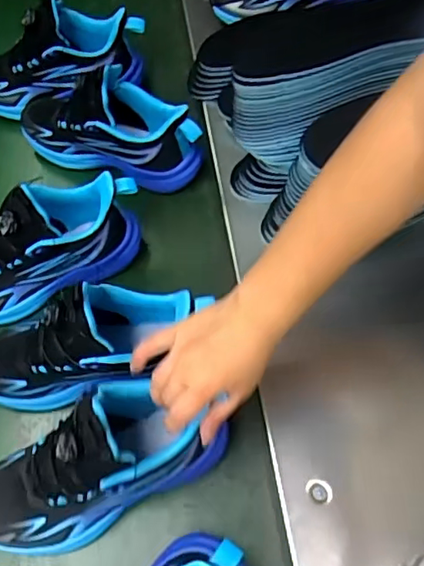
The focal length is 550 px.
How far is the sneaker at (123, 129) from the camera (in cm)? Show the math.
Opposite edges: (22, 111), (203, 159)
Actual size across the line of sight: about 22.2 cm
Apparent size = sqrt((203 - 22)^2 + (159 - 111)^2) = 187 px
Depth = focal length * actual size / apparent size = 550 * 22.2 / 187 = 65.3 cm
